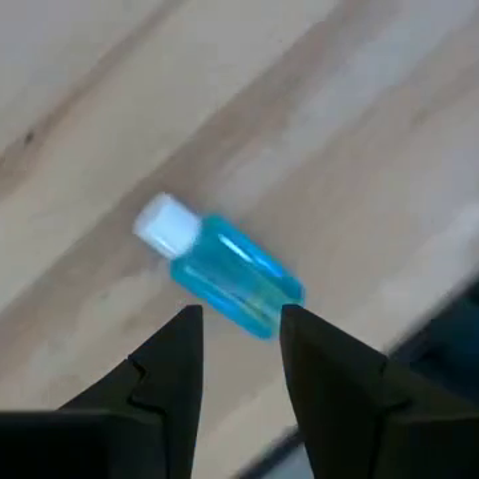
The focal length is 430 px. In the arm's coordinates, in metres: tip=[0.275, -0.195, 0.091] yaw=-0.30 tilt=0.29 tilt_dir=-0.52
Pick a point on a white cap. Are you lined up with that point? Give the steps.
White cap: pixel (165, 226)
Going straight down, the gripper lands at: (166, 209)
Offset right in the image ≈ -0.002 m
Offset up in the image ≈ -0.008 m
Image right, in the arm's axes = (cos(yaw), sin(yaw)) = (cos(-0.30), sin(-0.30)) = (0.955, -0.296)
Image up, in the arm's axes = (-sin(yaw), cos(yaw)) = (0.296, 0.955)
Move = offset right × image right + offset up × image up = -0.002 × (0.955, -0.296) + (-0.008) × (0.296, 0.955) = (-0.004, -0.007) m
Goal = tip + move = (0.275, -0.195) + (-0.004, -0.007) = (0.271, -0.202) m
Length of the move = √((-0.004)² + (-0.007)²) = 0.008 m
Lined up (within 0.02 m)? 0.008 < 0.02, so yes
